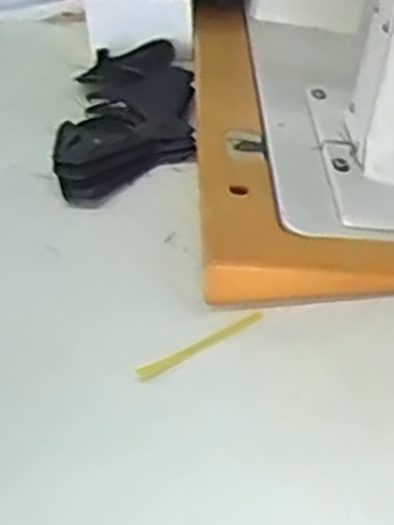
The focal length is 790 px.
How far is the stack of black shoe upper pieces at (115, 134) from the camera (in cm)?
66.0
